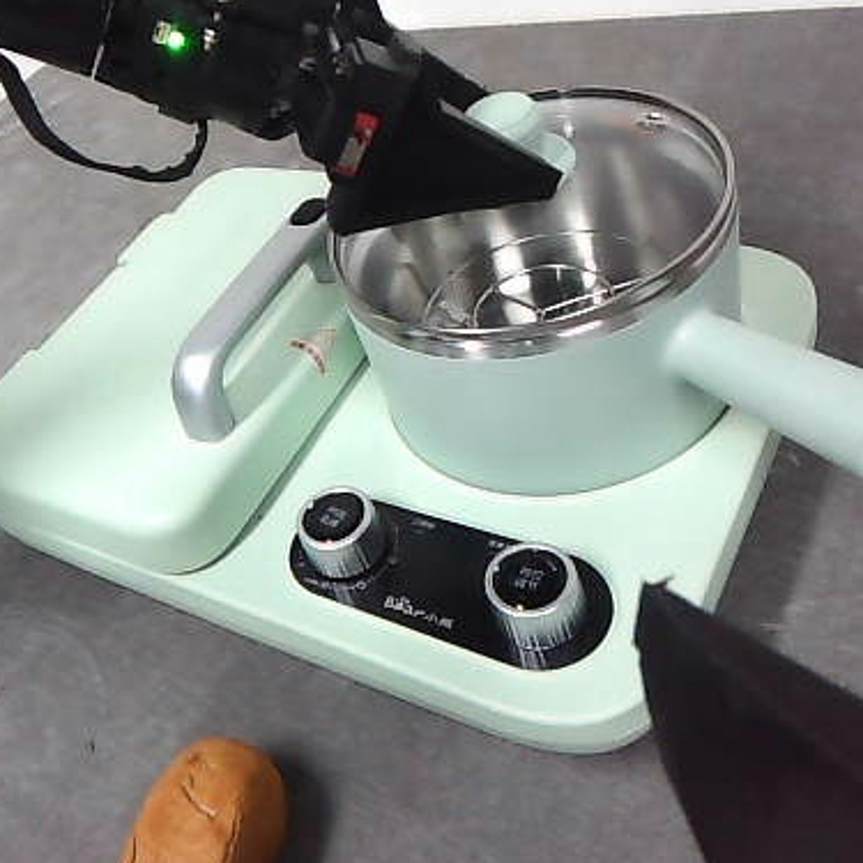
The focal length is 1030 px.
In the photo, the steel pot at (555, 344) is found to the right of the gripper.
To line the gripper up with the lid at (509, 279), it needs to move 9.8 cm right.
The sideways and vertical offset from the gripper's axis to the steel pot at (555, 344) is 9.6 cm right and 4.9 cm down.
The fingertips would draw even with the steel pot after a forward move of 23.7 cm.
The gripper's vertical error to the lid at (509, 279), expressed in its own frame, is 5.1 cm down.
